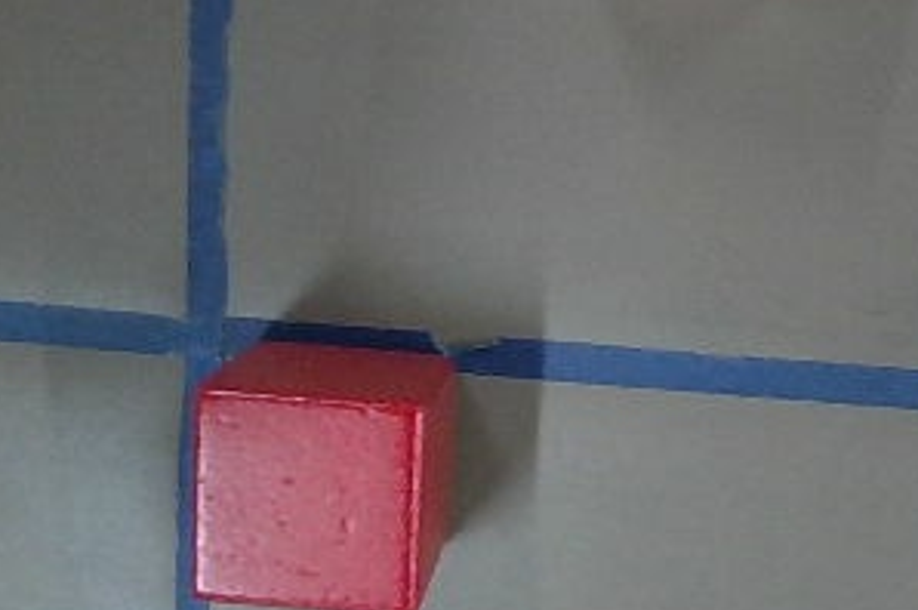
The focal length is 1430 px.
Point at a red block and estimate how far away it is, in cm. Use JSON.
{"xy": [324, 445], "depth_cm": 29.9}
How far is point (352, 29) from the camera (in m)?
0.329
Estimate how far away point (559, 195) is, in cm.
33.6
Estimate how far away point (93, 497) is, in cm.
35.4
